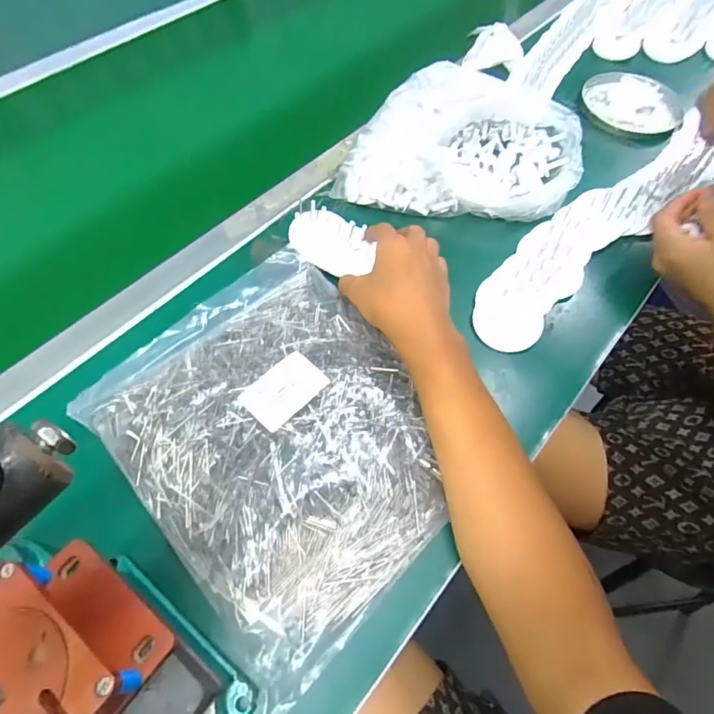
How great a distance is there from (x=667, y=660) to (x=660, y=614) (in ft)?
0.34

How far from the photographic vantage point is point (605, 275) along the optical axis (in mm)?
467

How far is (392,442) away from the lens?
354mm

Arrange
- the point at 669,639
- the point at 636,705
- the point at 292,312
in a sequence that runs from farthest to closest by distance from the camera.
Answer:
the point at 669,639 → the point at 292,312 → the point at 636,705

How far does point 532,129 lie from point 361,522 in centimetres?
49.5

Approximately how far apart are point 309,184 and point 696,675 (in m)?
1.28

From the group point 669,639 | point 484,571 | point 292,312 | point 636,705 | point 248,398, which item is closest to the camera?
point 636,705

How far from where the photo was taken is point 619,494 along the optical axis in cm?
46.7

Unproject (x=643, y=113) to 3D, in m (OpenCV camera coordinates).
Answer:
(0.374, -0.318, 0.608)

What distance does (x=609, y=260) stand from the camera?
0.47 m

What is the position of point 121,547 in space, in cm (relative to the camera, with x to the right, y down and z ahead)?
(-17.0, 13.8, 33.6)

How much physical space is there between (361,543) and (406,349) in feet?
0.47

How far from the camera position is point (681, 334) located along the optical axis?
642 mm

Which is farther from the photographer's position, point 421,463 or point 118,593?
point 421,463

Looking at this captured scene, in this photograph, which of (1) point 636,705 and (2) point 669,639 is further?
(2) point 669,639

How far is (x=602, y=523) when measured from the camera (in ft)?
1.57

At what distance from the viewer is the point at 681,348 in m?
0.64

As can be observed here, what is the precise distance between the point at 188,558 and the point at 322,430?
0.13 m

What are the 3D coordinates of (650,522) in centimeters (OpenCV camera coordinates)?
(29.5, 16.6, 46.8)

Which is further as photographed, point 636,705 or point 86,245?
point 86,245

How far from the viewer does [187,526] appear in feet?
1.08

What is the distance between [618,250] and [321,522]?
0.40m

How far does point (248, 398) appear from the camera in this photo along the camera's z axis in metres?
0.35
